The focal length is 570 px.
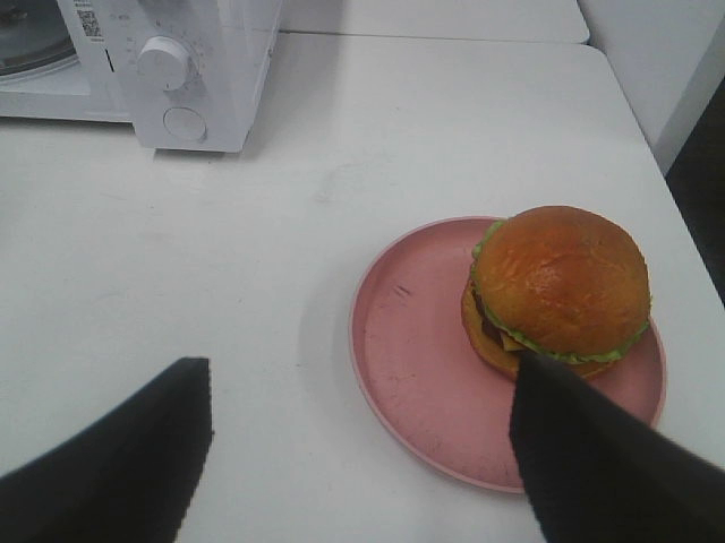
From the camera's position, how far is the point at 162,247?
46.4cm

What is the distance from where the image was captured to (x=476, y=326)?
383mm

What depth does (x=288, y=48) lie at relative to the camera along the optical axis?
66.9 centimetres

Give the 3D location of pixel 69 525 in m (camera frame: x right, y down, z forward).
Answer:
(-0.033, 0.031, 0.064)

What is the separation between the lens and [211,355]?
1.312 ft

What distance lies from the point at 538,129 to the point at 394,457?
1.226 feet

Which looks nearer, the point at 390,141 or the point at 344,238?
the point at 344,238

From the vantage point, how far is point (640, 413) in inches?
13.96

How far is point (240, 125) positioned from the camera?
1.653 feet

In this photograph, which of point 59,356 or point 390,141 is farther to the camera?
point 390,141

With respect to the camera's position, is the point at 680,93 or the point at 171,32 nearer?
the point at 171,32

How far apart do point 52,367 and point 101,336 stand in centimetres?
3.5

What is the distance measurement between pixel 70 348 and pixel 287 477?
18.2cm

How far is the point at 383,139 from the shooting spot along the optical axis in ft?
1.844

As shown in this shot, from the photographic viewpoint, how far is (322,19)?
0.713m

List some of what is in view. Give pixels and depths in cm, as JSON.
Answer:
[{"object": "burger", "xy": [561, 283], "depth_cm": 31.9}, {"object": "round pink plate", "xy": [415, 375], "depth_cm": 38.7}]

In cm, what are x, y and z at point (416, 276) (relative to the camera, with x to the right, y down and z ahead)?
(4.2, 2.1, 43.7)

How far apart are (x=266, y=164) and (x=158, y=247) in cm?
13.0
